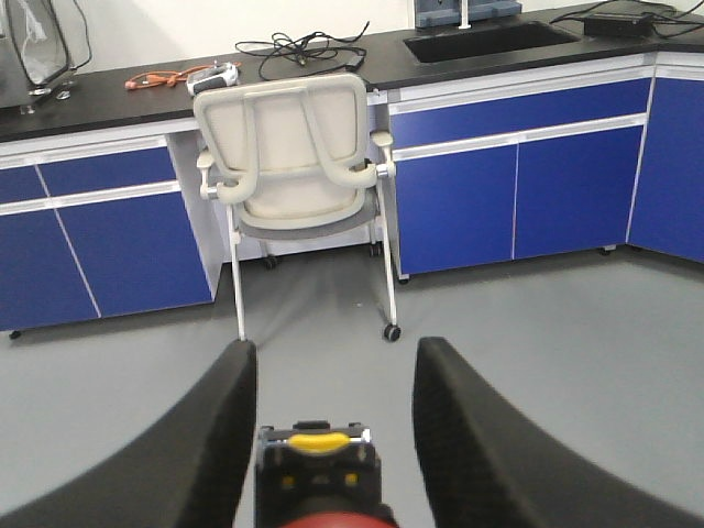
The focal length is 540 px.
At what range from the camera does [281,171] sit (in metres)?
1.459

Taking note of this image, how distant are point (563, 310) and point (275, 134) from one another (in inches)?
42.05

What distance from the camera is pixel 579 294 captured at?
1.808m

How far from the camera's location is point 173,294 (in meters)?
1.882

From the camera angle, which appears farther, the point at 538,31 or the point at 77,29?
the point at 77,29

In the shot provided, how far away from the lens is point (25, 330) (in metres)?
2.014

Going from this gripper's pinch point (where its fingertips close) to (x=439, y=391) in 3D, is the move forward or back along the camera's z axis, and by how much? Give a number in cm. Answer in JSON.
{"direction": "back", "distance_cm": 2.2}

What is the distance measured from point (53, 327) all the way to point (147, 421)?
2.338ft

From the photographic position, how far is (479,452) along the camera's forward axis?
0.078m

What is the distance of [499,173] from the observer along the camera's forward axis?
1.726m

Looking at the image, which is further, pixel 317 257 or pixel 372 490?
pixel 317 257

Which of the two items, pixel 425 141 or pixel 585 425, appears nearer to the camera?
pixel 585 425

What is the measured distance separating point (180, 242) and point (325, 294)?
0.541 m

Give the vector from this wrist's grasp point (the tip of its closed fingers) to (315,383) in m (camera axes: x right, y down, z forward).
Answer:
(-0.069, 0.389, 1.484)

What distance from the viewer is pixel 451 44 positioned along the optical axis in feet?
6.331

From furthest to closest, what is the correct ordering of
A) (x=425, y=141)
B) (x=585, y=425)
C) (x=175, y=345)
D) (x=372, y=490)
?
(x=175, y=345) → (x=425, y=141) → (x=585, y=425) → (x=372, y=490)

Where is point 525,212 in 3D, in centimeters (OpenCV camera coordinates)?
(61.7, -9.3, 180.6)

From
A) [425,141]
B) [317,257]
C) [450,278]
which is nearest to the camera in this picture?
[425,141]

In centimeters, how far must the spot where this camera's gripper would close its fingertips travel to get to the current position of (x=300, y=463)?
2.0

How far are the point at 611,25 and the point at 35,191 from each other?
71.20 inches

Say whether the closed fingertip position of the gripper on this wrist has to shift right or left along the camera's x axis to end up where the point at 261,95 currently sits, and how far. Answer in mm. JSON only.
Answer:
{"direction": "left", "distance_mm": 184}

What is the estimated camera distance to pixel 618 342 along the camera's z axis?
1.597 m

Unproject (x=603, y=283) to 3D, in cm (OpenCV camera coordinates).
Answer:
(88.7, 14.2, 183.9)

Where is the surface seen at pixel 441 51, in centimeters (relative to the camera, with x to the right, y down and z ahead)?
(36.5, -67.3, 193.7)

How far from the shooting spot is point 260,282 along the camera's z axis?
211.5 centimetres

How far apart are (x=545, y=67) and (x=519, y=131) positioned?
19.2cm

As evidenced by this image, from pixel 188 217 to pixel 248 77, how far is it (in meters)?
0.492
